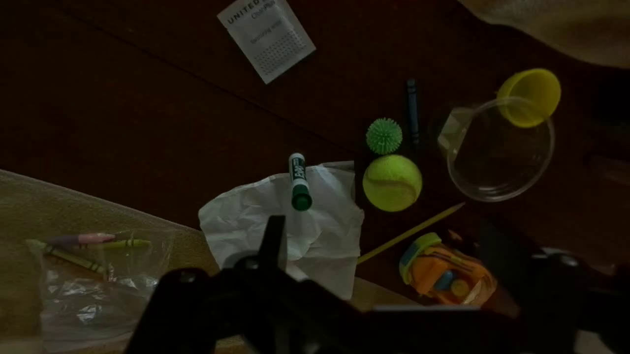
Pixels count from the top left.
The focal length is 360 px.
- the smaller spiky green ball @ x=384, y=135 width estimate (cm): 4
- distance camera to the orange toy truck (cm): 43
- est. distance the small yellow cup @ x=533, y=94 to the green marker @ x=298, y=179 (cm): 28
- the green marker compared to the dark crayon, nearer: green marker
